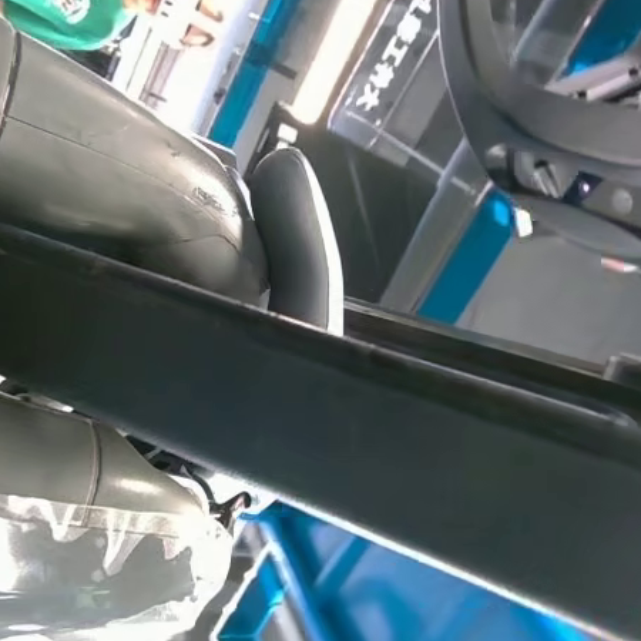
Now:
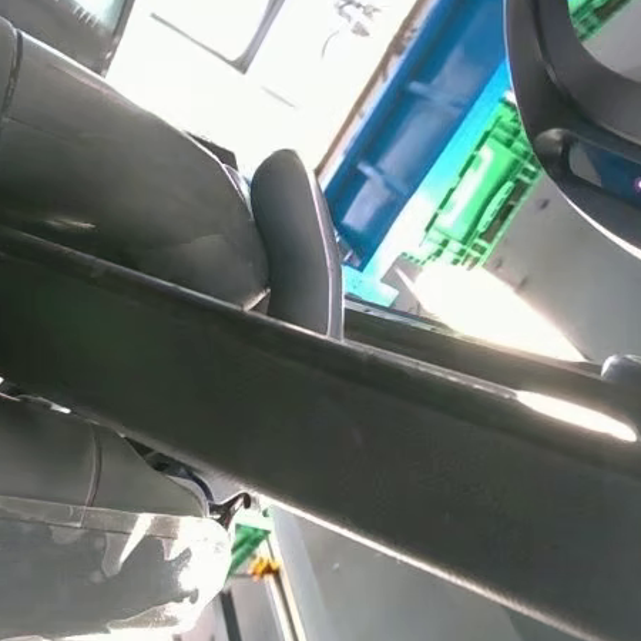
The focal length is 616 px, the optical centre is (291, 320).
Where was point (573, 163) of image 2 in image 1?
[518, 174]
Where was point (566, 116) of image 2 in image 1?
[506, 131]
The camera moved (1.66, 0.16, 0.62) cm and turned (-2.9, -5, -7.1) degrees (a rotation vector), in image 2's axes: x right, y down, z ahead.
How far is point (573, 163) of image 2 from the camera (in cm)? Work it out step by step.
Match in image 1: (518, 174)
Lens distortion: small
With the camera's turn undone = (518, 174) rotated by (2.9, 5, 7.1) degrees = (604, 169)
Shift in x = 604 − 573 = 31 px
Pixels from centre = 604 − 291 = 313 px
Depth = (focal length × move right − pixels from centre × move ahead) ÷ shift = (616 × 1.66 − 313 × 0.62) ÷ 31 = (1022.56 − 194.06) ÷ 31 = 828.5 ÷ 31 = 26.7 cm
